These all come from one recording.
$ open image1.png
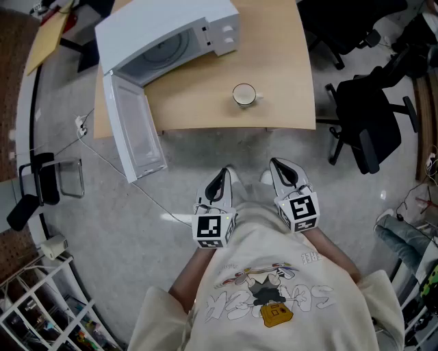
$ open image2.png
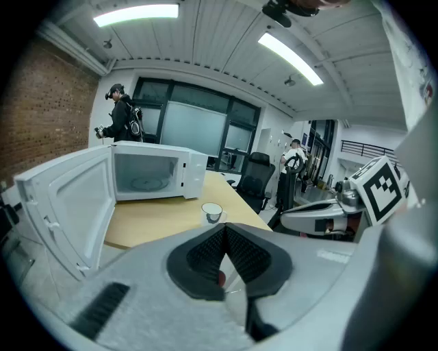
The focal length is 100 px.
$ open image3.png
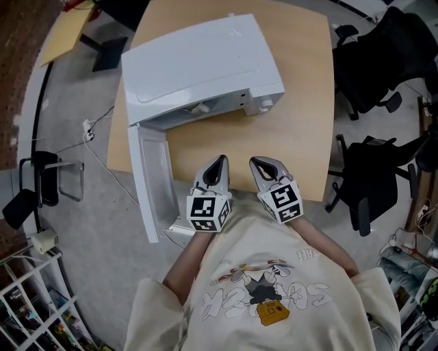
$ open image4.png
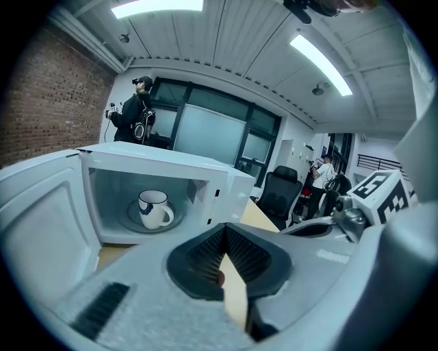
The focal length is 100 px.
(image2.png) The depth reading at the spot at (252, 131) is 2.96 meters.
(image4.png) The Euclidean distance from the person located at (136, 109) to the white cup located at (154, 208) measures 1.24 meters.
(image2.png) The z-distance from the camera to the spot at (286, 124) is 2.90 meters.
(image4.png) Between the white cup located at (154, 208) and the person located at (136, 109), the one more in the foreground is the white cup.
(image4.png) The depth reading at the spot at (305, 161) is 2.20 meters.
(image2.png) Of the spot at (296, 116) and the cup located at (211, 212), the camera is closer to the cup located at (211, 212).
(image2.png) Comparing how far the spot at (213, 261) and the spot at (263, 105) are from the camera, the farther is the spot at (263, 105).
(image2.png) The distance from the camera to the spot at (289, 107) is 2.68 meters.
